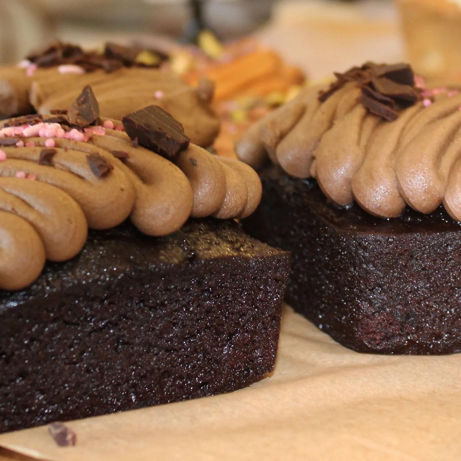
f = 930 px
Operator: the chocolate chunk located at (x=156, y=131) how wide
Round it.
Robot: 0.01 metres.
Operator: Compute the depth of the pink sprinkle located at (x=70, y=69) in camera coordinates. Round it.
Robot: 0.33 metres.
Operator: Distance, the pink sprinkle located at (x=70, y=69) to the chocolate chunk located at (x=156, y=131)? Round it.
Robot: 0.09 metres.
Operator: What's the real length of the chocolate chunk located at (x=156, y=131), longest dimension? Round it.
Robot: 0.02 metres.
